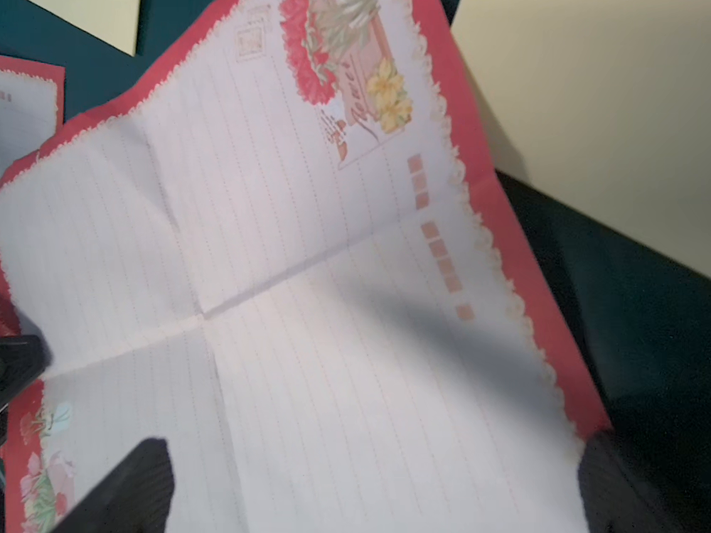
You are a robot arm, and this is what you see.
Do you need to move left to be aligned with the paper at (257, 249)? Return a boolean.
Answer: True
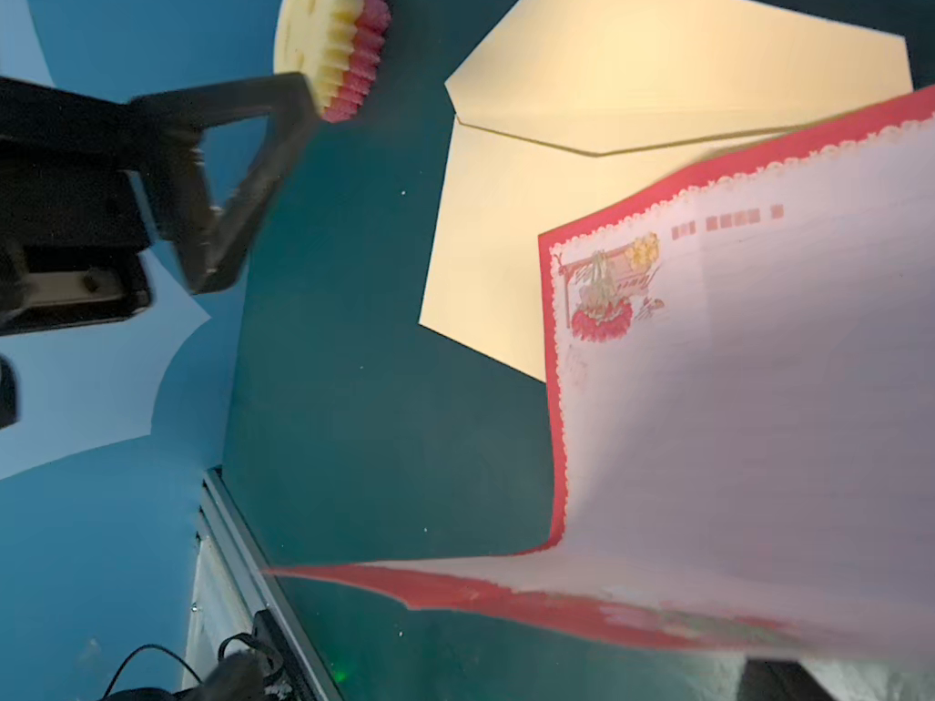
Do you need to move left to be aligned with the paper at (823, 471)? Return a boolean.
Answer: False
